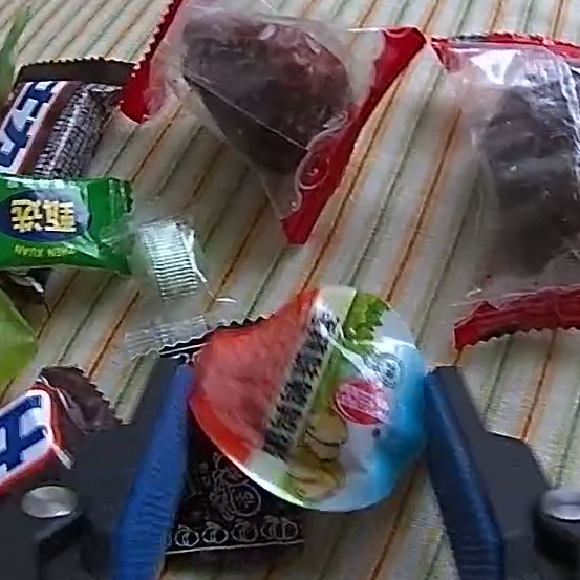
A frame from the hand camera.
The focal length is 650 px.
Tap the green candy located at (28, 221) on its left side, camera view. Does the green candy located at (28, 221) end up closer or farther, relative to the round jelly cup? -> closer
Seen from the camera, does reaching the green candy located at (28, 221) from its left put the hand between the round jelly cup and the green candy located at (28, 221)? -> no
